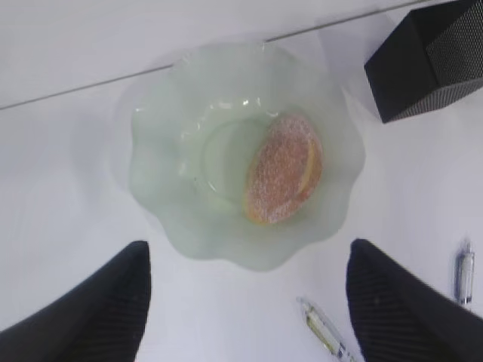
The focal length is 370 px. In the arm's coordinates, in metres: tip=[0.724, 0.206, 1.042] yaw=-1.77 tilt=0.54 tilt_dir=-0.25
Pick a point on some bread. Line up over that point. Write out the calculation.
Bread: at (285, 169)
Going straight down, the gripper lands at: (237, 243)
Gap right in the picture ≈ 0.041 m
Gap up in the picture ≈ 0.068 m
Picture right, in the arm's axes = (cos(yaw), sin(yaw)) = (cos(-1.77), sin(-1.77)) = (-0.198, -0.980)
Picture up, in the arm's axes = (-sin(yaw), cos(yaw)) = (0.980, -0.198)
Move = gap right × picture right + gap up × picture up = 0.041 × (-0.198, -0.980) + 0.068 × (0.980, -0.198) = (0.059, -0.054) m
New position = tip + move = (0.724, 0.206) + (0.059, -0.054) = (0.783, 0.152) m
Length of the move = √(0.059² + (-0.054)²) = 0.080 m
Lined up before moving (within 0.02 m)? 0.080 ≥ 0.02, so no
